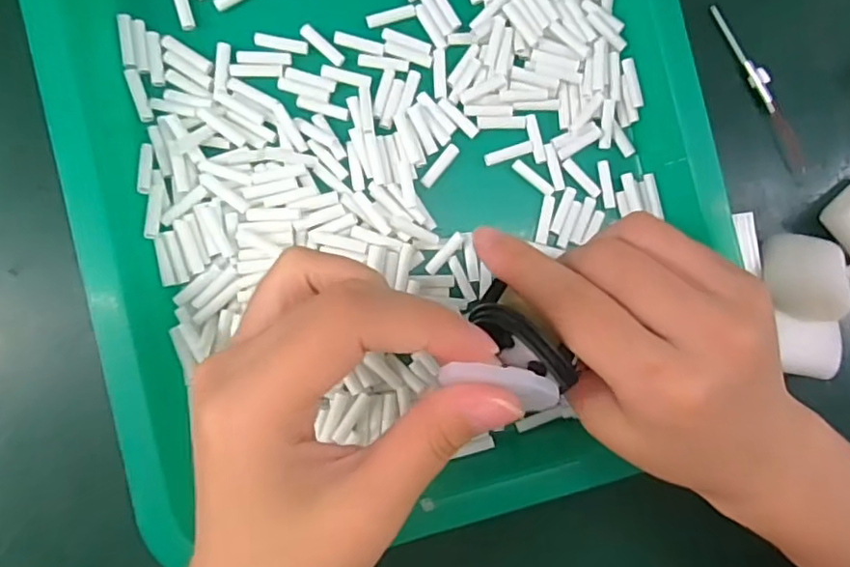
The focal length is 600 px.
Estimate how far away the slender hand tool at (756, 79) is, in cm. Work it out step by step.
Opposite edges: (716, 6), (801, 174)
True span across the line of sight ≈ 9.3 cm
Span in pixels = sqrt((801 - 716)^2 + (174 - 6)^2) = 188 px
Depth = focal length * true span / span in pixels = 600 * 9.3 / 188 = 29.7 cm
